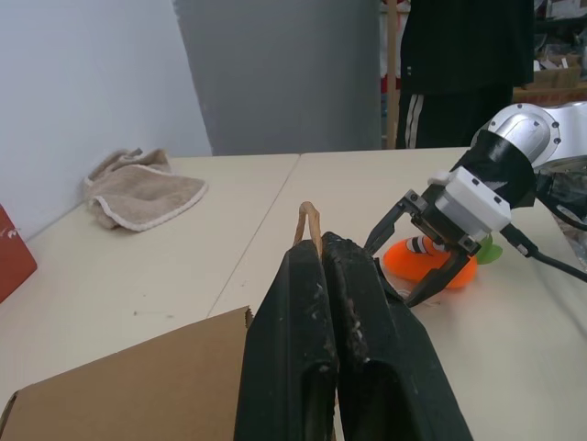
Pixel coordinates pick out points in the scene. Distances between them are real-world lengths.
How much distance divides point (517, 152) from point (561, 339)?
0.554 feet

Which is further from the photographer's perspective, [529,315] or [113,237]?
[113,237]

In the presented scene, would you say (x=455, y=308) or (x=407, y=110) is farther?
(x=407, y=110)

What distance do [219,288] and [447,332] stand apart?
0.25 m

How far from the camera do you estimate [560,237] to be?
40.4 centimetres

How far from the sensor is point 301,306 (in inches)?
2.46

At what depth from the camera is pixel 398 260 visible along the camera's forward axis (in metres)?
0.39

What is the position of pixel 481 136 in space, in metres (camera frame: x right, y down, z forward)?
(0.151, -0.068, 0.292)

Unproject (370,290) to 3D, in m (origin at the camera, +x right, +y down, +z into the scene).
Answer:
(0.014, 0.013, 0.066)

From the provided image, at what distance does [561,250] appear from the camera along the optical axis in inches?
15.27

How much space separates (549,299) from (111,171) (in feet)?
2.40

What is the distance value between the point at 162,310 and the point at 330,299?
1.271ft

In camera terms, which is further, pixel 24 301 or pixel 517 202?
pixel 24 301

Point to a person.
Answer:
[459, 55]

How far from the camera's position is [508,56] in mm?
861

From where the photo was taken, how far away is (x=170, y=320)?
0.40 metres

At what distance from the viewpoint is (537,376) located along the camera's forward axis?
0.28 m

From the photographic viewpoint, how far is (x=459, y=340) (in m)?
0.32
